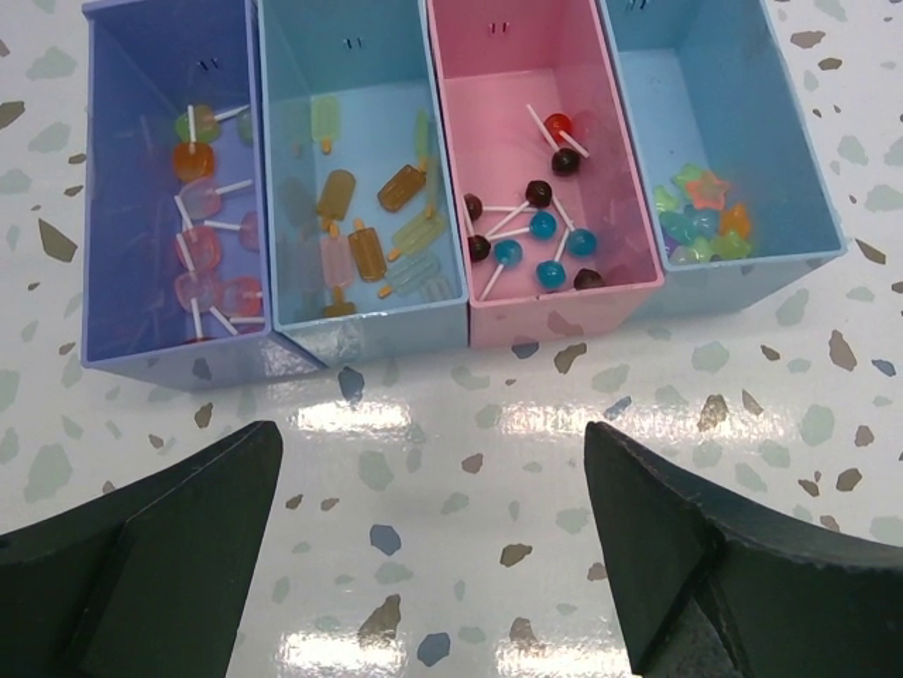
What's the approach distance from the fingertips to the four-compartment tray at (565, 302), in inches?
2.9 inches.
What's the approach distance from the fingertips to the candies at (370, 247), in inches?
5.7 inches.
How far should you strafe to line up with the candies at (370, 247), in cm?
Left: 3.7 centimeters.
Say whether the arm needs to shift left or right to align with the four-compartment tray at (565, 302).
Right.
